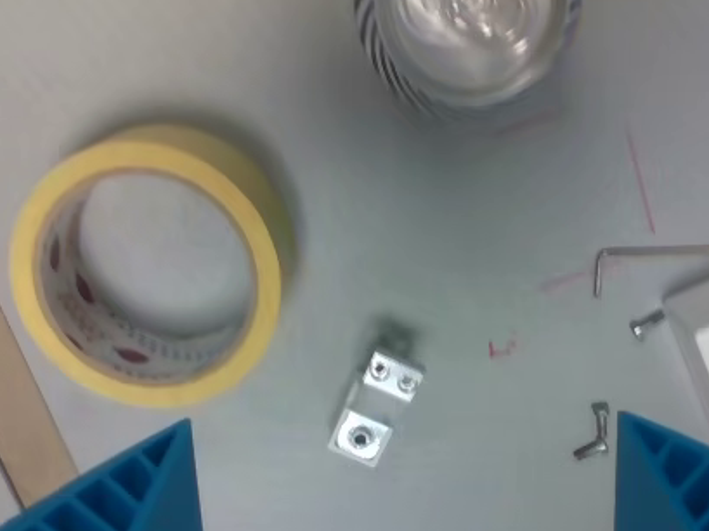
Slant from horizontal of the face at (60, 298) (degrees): 88
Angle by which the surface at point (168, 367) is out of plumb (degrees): 3
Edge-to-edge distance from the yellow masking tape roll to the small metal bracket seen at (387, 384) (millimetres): 41
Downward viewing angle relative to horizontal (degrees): 75
